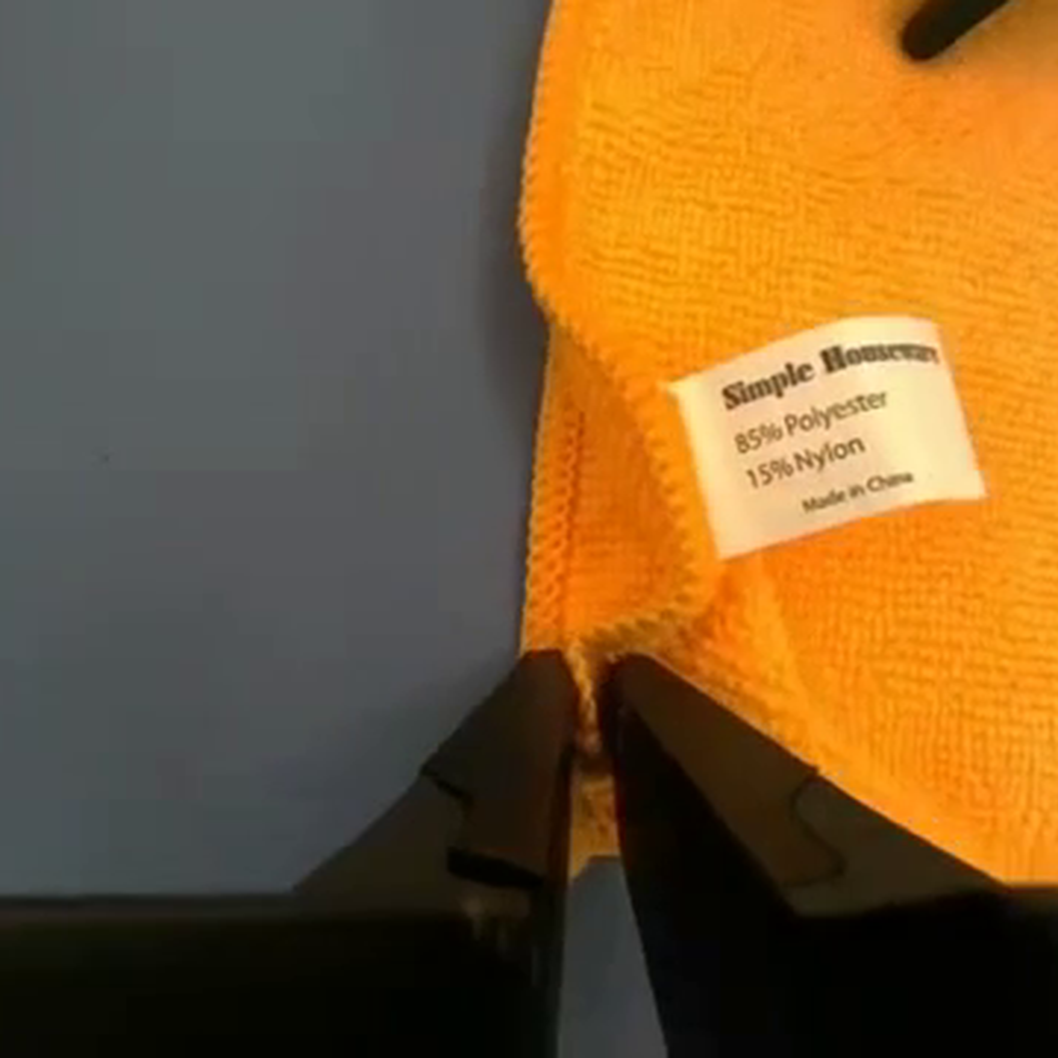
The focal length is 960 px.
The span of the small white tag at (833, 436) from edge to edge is 32 millimetres.
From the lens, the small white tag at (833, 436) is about 113 millimetres away.
